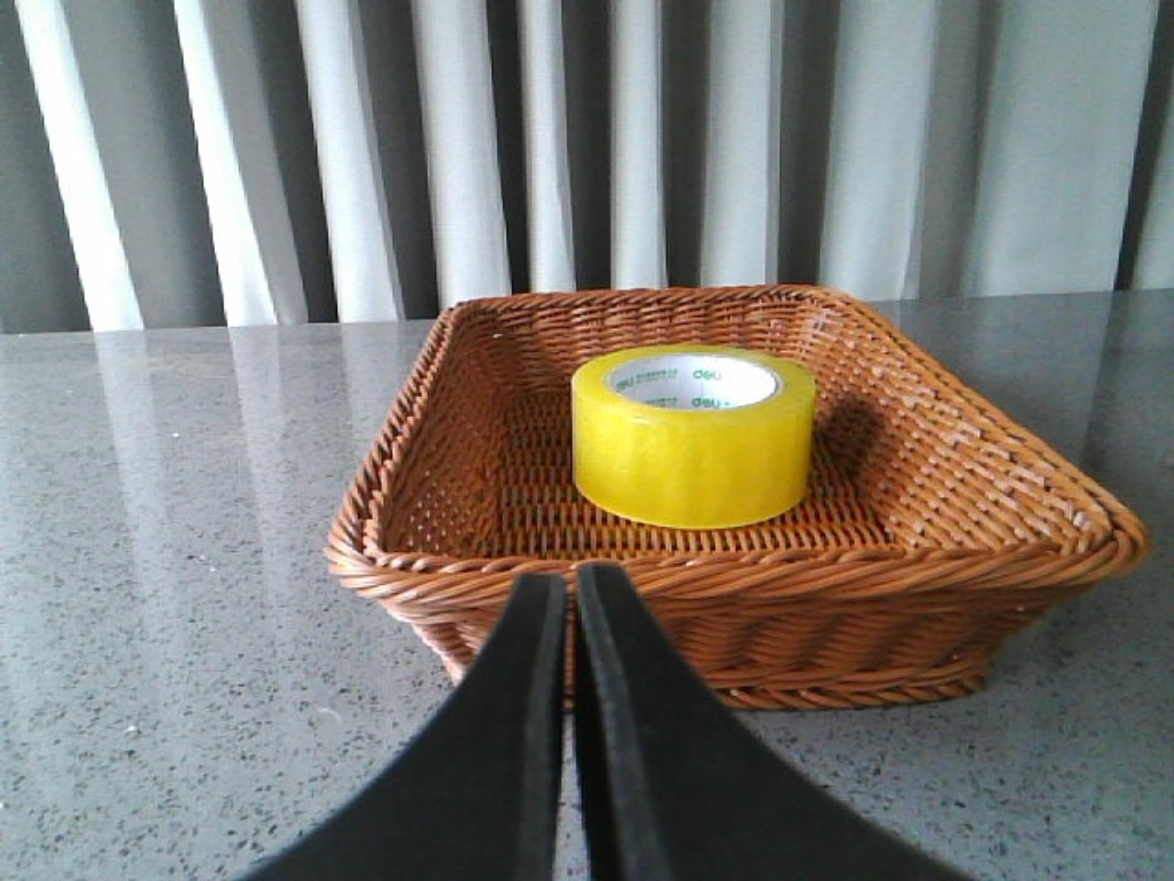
The span of the tape from edge to edge is 10.7 cm.
The distance from the brown wicker basket located at (943, 524) to the tape located at (690, 432) is 10.3 cm.
